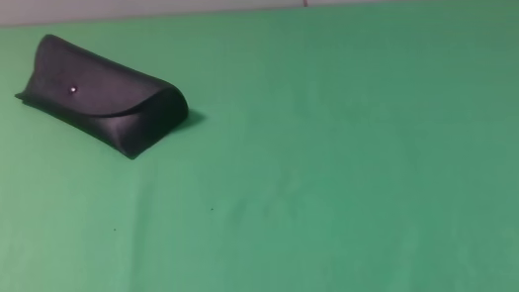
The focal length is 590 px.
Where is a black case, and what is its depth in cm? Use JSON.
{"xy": [126, 108], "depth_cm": 52.2}
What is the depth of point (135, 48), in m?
0.644
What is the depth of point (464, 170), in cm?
47.8
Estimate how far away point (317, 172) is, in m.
0.495
